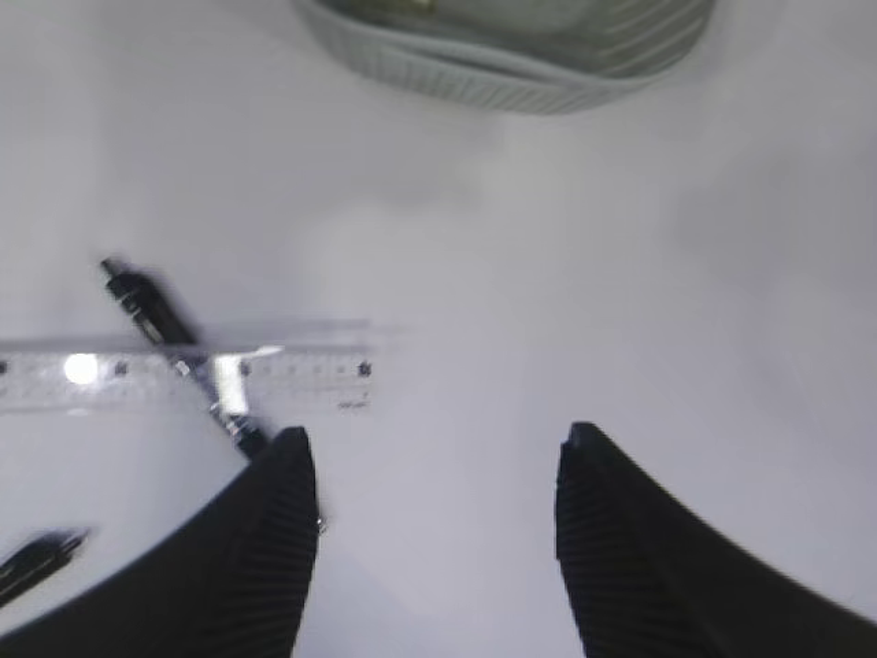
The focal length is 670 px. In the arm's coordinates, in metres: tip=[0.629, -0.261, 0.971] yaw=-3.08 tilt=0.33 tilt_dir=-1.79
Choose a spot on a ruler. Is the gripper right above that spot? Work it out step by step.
Ruler: at (309, 377)
Spot straight below the gripper: (388, 317)
Error right in the image ≈ -0.035 m
Error up in the image ≈ -0.025 m
Image right, in the arm's axes = (cos(yaw), sin(yaw)) = (cos(-3.08), sin(-3.08)) = (-0.998, -0.062)
Image up, in the arm's axes = (-sin(yaw), cos(yaw)) = (0.062, -0.998)
Move = error right · image right + error up · image up = -0.035 · (-0.998, -0.062) + (-0.025) · (0.062, -0.998) = (0.033, 0.027) m
Goal = tip + move = (0.629, -0.261) + (0.033, 0.027) = (0.662, -0.234) m
Length of the move = √(0.033² + 0.027²) = 0.043 m
Lined up (within 0.02 m)? 0.043 ≥ 0.02, so no
